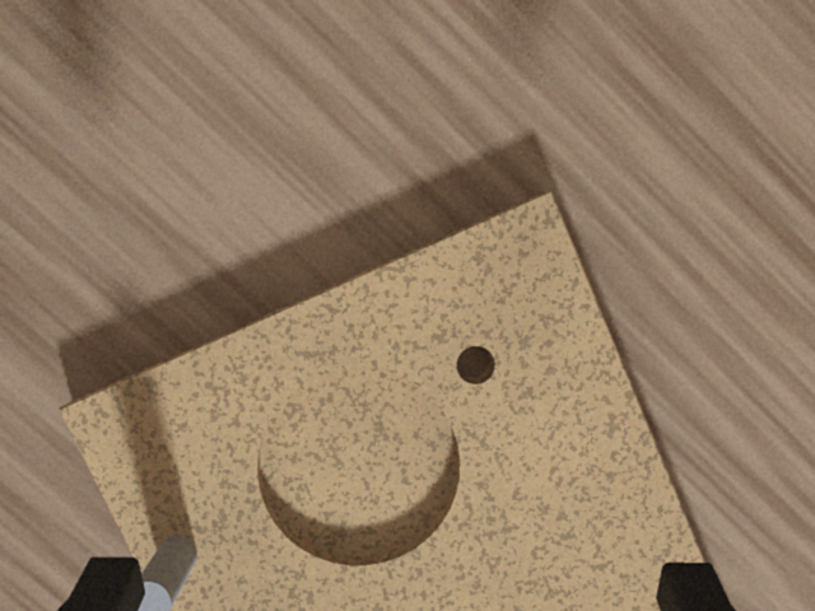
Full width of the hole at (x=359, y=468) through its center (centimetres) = 4.8
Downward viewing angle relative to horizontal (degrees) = 84
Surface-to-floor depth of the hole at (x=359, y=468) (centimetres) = 0.5
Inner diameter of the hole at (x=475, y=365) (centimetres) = 0.9
